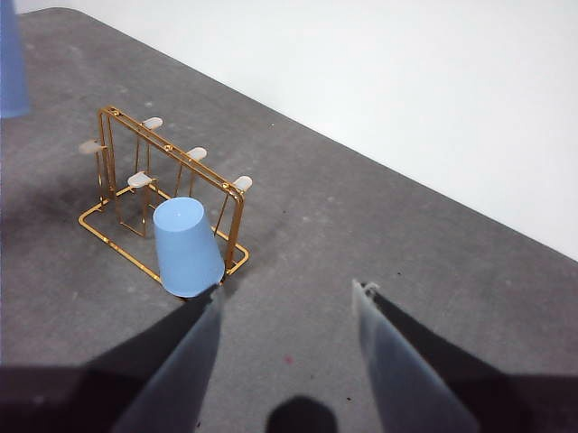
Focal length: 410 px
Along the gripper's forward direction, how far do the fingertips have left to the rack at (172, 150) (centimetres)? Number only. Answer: 38.6
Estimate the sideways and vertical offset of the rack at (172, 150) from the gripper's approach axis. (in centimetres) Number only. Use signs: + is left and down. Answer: 15.2, 3.5
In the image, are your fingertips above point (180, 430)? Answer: yes
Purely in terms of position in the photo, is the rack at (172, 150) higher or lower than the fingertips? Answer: higher
